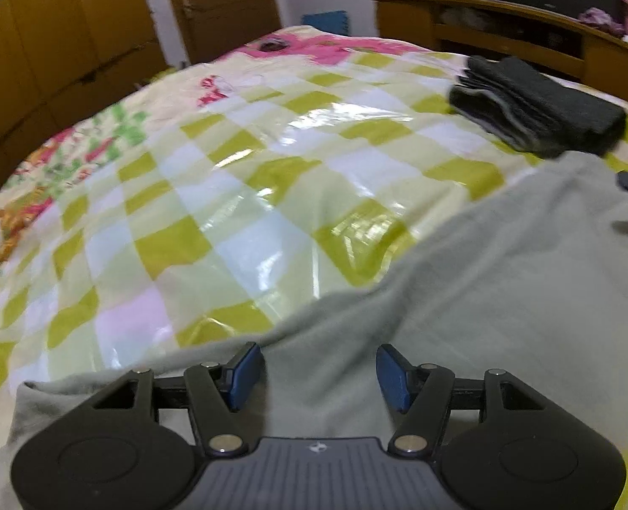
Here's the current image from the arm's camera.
**The point at (576, 348) — depth? Give it in inches. Round it.**
About 4 in

**What's the distance from my viewpoint to the point at (487, 432)? Give it in inches. Round it.**
About 2 in

**Judge whether the point at pixel (463, 288) lies more than 10 in away from the camera. Answer yes or no.**
No

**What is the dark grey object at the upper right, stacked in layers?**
It is a folded piece of dark grey cloth.

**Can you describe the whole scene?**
A black gripper with two blue-tipped fingers is at the bottom of the view, over a grey cloth spread out on a glossy green-and-white checked cover. A folded dark grey cloth lies at the upper right, and a colourful floral pattern shows along the far and left edges of the cover. Brown wooden furniture stands in the background.

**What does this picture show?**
A robotic or hand-held gripper is over a grey cloth spread on a surface with a shiny checked cover, with a folded dark cloth nearby.

**From this vantage point, how far off is the checked bedspread at pixel (239, 186)? Give it in inches. Round it.**
About 11 in

